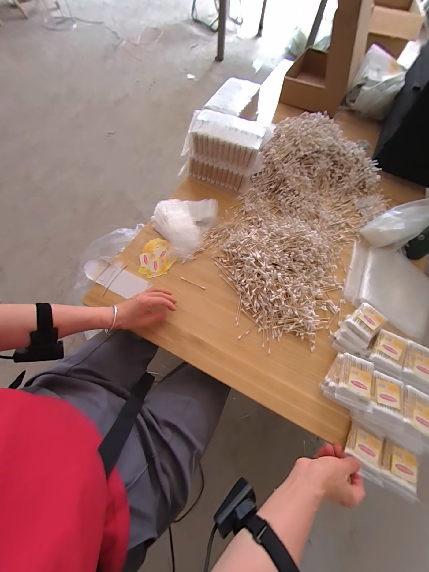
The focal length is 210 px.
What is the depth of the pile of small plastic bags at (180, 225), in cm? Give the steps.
Edge pixels: (151, 218), (216, 218)
Physical size ≈ 17.6 cm
Size in the image = 216 - 151 = 65 px
Depth = focal length * physical size / size in the image = 210 * 17.6 / 65 = 56.9 cm
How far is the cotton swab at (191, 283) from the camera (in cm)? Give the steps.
Edge pixels: (180, 277), (205, 289)
Physical size ≈ 6.8 cm
Size in the image = sqrt((205 - 180)^2 + (289 - 277)^2) = 28 px
Depth = focal length * physical size / size in the image = 210 * 6.8 / 28 = 51.0 cm
